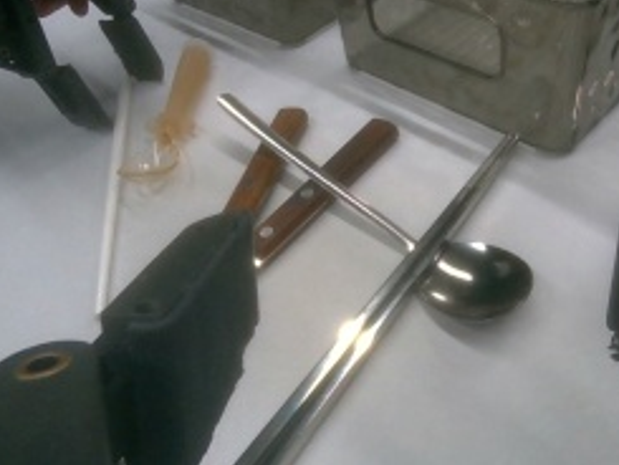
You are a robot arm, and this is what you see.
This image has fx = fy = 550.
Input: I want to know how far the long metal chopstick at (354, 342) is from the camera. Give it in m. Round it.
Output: 0.20 m
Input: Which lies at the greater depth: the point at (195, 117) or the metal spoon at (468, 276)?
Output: the point at (195, 117)
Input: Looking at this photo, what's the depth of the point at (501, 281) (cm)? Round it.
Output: 19 cm
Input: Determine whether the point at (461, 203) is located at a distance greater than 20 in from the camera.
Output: no
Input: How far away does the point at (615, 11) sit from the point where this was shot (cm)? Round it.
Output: 20 cm
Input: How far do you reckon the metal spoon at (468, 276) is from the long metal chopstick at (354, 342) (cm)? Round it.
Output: 5 cm
